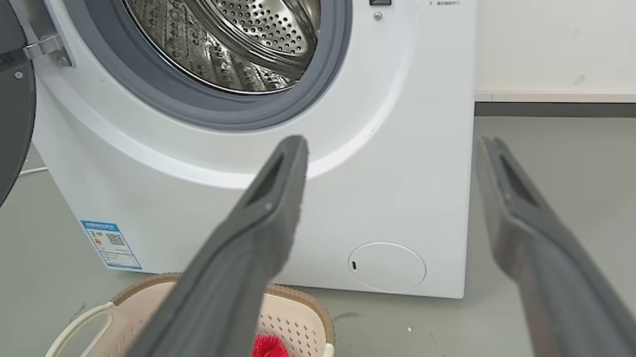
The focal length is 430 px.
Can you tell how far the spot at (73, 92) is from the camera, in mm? 601
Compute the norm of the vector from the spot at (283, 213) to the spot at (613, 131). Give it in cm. 111.8
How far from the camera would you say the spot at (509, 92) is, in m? 1.015
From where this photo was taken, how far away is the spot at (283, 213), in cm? 9.2
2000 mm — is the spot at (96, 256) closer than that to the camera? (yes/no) Yes.
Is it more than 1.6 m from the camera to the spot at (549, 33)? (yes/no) No.
